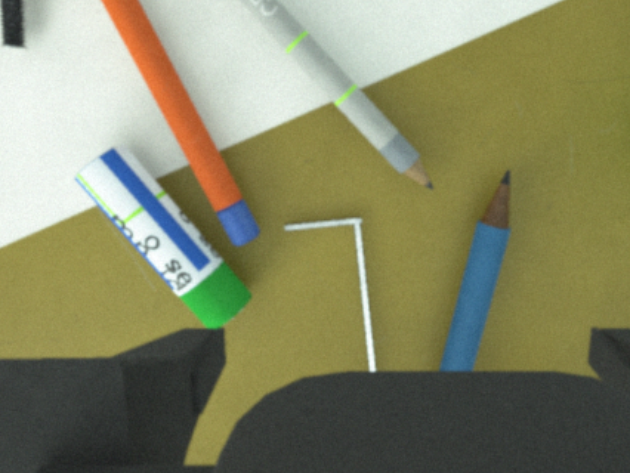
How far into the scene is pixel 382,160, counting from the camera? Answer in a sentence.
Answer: The distance from the camera to pixel 382,160 is 7.8in.
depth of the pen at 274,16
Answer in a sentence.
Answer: The depth of the pen at 274,16 is 7.1in.
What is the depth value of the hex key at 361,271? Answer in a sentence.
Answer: The z-distance from the camera to the hex key at 361,271 is 8.1in.
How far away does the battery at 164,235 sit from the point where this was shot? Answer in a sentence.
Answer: The battery at 164,235 lies at roughly 7.6in from the camera.
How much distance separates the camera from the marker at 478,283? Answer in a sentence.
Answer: In this image, the depth of the marker at 478,283 is roughly 7.7in.
